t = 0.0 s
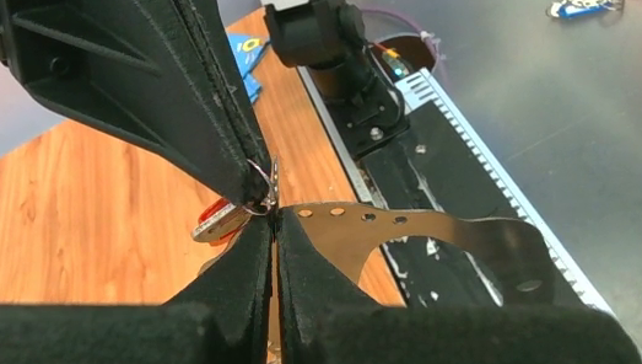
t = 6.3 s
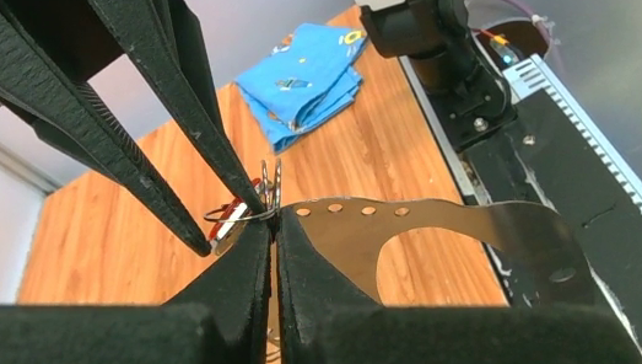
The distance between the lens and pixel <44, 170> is 99.9 centimetres.
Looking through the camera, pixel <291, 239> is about 11.8 centimetres away.
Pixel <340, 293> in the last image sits 8.8 centimetres from the camera.
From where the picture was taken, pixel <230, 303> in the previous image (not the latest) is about 8.2 centimetres away.
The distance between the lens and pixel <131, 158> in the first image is 70.0 centimetres.
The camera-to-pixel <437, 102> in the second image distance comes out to 58.3 centimetres.
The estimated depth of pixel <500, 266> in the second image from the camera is 46.3 centimetres.
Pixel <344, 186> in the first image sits 55.0 centimetres from the camera.
